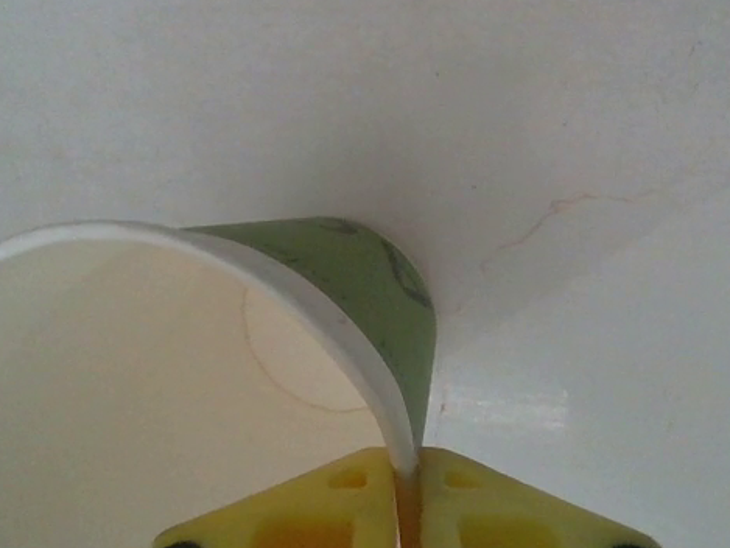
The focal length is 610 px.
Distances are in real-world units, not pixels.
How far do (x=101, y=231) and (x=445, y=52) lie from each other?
0.119 metres

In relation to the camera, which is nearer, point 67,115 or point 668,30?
point 668,30

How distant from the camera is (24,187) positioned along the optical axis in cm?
20.9

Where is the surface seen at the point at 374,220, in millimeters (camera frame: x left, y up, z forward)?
(-3, 17, 189)

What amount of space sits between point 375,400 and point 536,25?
5.07 inches

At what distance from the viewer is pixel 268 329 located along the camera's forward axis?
7.62 inches

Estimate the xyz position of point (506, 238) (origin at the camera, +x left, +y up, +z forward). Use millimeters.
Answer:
(-43, 11, 184)

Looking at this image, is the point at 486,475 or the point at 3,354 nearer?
the point at 486,475

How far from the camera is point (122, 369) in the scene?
14.3 cm

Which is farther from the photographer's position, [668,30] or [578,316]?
[578,316]

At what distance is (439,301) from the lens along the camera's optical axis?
0.193 m

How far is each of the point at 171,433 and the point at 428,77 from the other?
4.67 inches

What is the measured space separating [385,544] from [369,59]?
14.4cm

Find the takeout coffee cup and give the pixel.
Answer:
(355,276)

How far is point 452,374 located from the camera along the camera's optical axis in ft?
0.652

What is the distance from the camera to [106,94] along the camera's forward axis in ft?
0.638

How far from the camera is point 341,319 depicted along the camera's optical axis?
8.7cm

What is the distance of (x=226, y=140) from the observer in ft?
0.628
